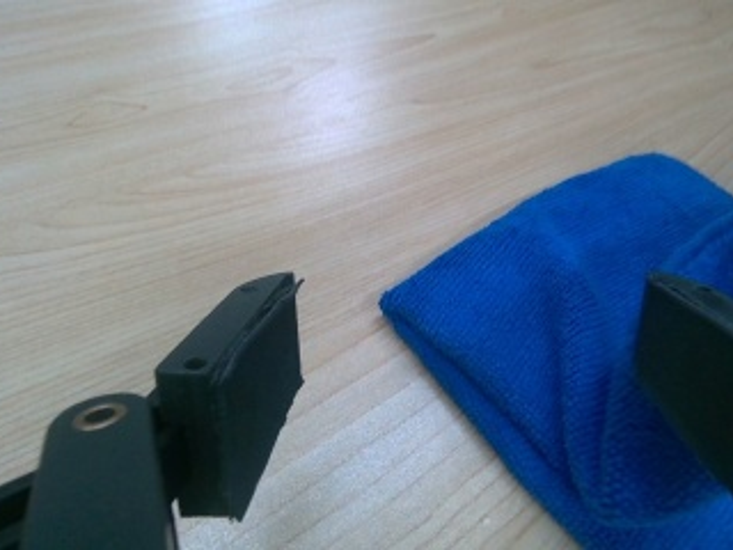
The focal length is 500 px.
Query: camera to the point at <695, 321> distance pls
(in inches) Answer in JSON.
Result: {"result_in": 3.0}
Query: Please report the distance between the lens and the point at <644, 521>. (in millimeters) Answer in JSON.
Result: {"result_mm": 99}
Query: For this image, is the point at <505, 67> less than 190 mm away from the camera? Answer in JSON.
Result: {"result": false}
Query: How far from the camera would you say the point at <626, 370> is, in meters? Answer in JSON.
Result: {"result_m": 0.133}
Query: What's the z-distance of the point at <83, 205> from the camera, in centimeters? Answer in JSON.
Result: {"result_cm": 19.5}
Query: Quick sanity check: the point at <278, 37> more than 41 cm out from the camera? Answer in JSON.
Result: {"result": false}
